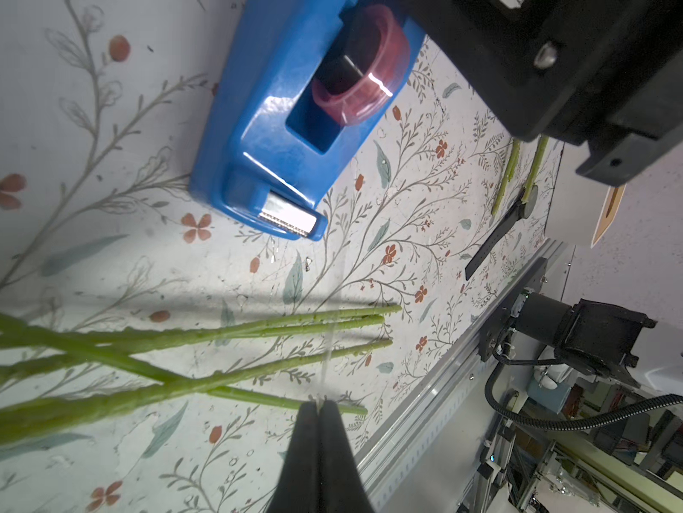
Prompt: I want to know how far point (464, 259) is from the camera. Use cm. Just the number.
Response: 30.5

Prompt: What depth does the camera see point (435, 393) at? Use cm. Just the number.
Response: 36.4

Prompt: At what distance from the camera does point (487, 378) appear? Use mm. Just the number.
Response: 487

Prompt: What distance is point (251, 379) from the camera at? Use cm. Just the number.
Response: 16.2

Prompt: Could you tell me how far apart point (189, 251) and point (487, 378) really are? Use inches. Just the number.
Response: 20.2

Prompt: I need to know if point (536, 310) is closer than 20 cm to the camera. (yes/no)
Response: No

